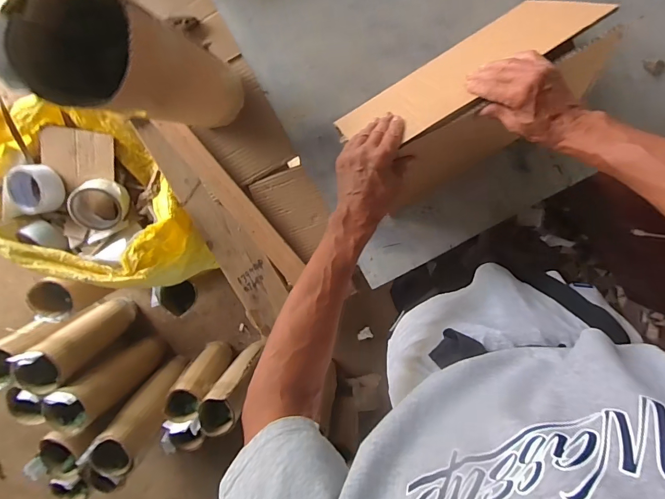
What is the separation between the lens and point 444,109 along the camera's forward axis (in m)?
0.50

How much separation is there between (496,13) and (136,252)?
30.44 inches

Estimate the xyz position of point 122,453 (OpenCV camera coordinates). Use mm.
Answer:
(-629, 611, 1222)

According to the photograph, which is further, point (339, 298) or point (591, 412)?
point (339, 298)

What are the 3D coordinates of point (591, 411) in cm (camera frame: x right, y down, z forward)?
(17.4, 10.8, 24.7)

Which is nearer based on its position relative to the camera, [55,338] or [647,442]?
[647,442]

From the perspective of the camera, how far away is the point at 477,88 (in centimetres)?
47.1

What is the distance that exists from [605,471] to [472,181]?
21.67 inches

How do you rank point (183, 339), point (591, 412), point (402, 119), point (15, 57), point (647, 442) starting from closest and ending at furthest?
1. point (647, 442)
2. point (591, 412)
3. point (15, 57)
4. point (402, 119)
5. point (183, 339)

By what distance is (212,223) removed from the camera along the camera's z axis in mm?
728

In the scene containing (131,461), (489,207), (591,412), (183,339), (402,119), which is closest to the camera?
(591,412)

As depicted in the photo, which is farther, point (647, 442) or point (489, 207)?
point (489, 207)

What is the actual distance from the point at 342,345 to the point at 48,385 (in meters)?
0.95

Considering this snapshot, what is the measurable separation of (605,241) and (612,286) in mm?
205

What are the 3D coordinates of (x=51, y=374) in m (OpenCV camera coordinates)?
(-0.824, 0.365, 1.196)

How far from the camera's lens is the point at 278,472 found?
0.33m

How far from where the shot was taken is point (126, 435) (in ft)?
3.99

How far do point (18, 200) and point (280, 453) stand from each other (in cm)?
70.8

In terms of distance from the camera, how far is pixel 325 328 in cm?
43.9

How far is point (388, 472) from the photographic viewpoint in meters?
0.31

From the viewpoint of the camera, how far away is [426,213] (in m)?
0.69

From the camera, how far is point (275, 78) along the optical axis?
2.134 ft

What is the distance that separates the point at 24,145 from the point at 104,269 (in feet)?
0.91
